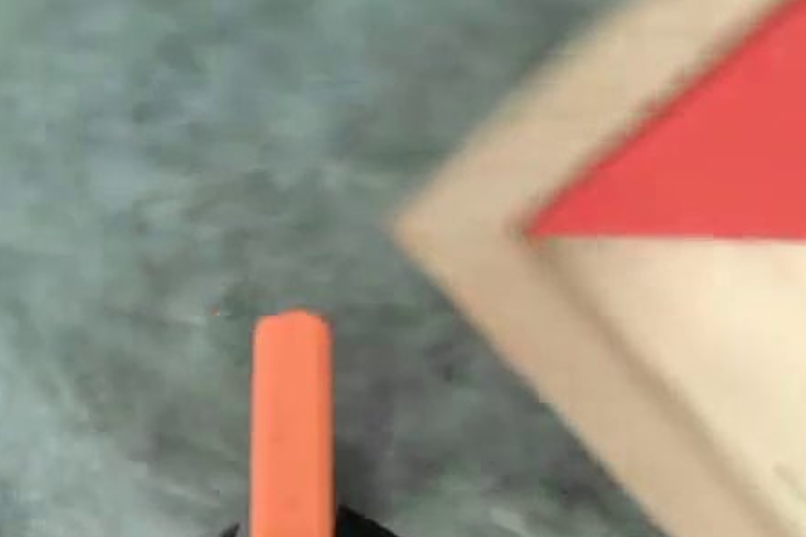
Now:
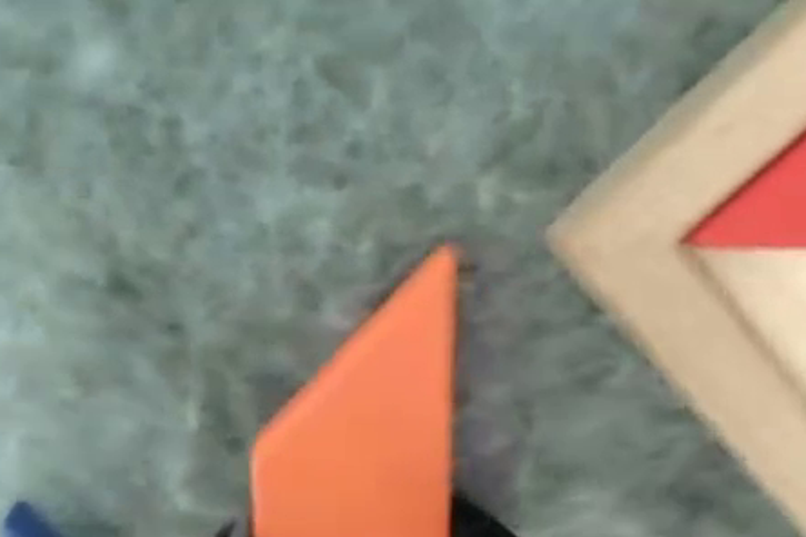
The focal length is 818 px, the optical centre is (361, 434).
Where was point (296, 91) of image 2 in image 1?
[133, 71]
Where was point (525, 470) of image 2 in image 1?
[390, 459]
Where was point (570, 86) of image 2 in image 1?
[412, 72]
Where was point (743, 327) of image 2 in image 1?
[588, 318]
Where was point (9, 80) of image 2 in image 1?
out of view
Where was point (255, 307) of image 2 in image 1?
[105, 290]
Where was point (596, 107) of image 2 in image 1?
[439, 94]
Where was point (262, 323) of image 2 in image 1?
[113, 307]
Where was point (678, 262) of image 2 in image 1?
[517, 251]
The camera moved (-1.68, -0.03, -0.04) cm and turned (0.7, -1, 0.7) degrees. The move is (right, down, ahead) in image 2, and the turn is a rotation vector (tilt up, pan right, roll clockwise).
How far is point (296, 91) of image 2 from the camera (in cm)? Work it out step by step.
In image 1: (133, 71)
Lens distortion: small
Corrected for the turn = (133, 71) rotated by (-0.7, 1, -0.7) degrees = (145, 87)
Disparity in x = 145 - 296 = -151 px
Pixels from centre = 145 - 361 = -216 px
Depth = (focal length * move right - pixels from centre * move ahead) / disparity = (818 * (-1.68) - (-216) * (-0.04)) / (-151) = (-1374.24 - 8.64) / (-151) = -1382.88 / (-151) = 9.2 cm
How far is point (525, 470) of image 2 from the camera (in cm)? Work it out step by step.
In image 1: (390, 459)
Lens distortion: small
Corrected for the turn = (390, 459) rotated by (-0.7, 1, -0.7) degrees = (405, 469)
Disparity in x = 405 - 525 = -120 px
Pixels from centre = 405 - 361 = 44 px
Depth = (focal length * move right - pixels from centre * move ahead) / disparity = (818 * (-1.68) - 44 * (-0.04)) / (-120) = (-1374.24 - (-1.76)) / (-120) = -1372.48 / (-120) = 11.4 cm
